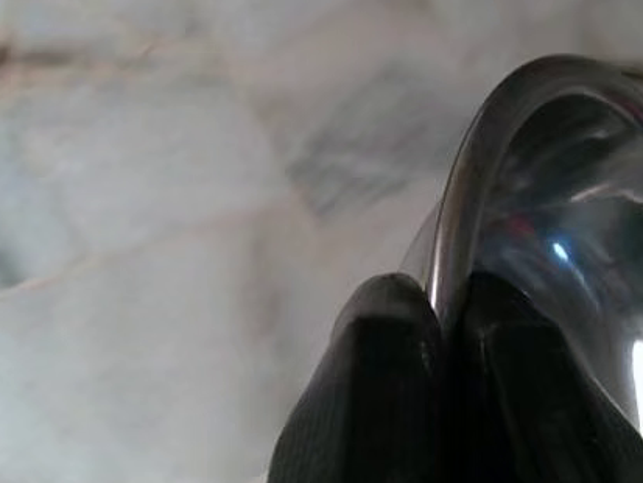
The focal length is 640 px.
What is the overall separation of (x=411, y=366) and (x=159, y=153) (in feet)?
2.416

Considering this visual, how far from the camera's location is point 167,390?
2.229 feet

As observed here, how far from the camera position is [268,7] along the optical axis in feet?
2.653

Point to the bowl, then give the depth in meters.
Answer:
(634,377), 0.204 meters

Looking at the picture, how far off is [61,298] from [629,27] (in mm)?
753

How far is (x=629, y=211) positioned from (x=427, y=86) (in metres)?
0.611

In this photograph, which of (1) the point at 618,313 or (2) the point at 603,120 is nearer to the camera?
(2) the point at 603,120

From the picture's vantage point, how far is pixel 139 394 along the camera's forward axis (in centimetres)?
68.0

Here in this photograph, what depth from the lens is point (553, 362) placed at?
2.68 inches

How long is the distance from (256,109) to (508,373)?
738mm

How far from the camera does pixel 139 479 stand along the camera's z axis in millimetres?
658

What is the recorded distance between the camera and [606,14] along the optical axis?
78.0 centimetres

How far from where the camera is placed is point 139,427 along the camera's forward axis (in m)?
0.671

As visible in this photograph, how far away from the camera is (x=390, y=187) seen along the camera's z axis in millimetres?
742

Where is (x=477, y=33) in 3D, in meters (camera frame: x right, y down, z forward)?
(0.197, -0.262, 0.785)

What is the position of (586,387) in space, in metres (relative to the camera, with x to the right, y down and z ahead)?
(0.029, 0.016, 0.066)

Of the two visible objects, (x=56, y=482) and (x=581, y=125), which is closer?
(x=581, y=125)
